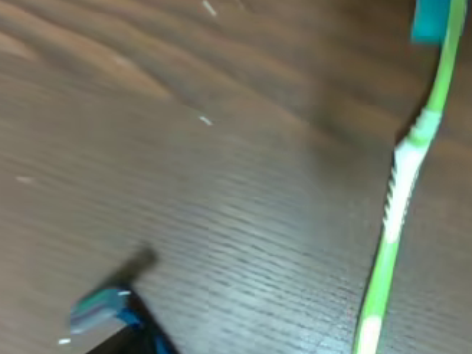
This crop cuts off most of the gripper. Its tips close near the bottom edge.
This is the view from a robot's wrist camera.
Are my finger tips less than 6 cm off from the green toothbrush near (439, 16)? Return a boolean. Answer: False
